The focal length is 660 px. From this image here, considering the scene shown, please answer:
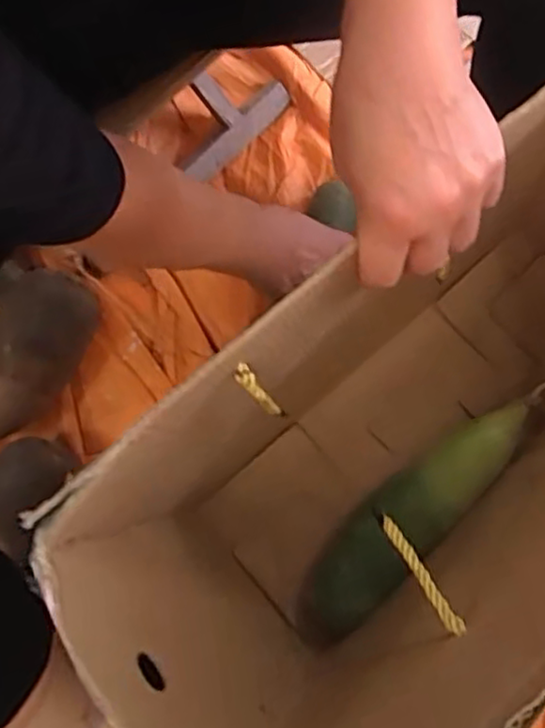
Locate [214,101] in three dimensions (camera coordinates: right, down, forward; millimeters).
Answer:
(-55, -279, 673)

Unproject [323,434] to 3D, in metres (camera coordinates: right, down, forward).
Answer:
(0.048, 0.049, 0.548)

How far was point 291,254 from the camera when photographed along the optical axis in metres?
0.532

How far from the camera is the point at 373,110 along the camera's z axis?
26.7 cm

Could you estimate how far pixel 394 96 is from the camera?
0.263 meters

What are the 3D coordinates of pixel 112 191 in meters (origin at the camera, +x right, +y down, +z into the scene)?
(-0.075, -0.090, 0.337)

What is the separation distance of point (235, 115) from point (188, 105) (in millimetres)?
61

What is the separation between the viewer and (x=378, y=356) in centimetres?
55.0

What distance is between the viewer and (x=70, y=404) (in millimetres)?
699

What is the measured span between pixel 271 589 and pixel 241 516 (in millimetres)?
56

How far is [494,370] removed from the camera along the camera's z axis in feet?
1.754

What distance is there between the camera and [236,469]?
0.546 m

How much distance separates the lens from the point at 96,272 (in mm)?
708

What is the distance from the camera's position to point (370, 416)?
545 mm
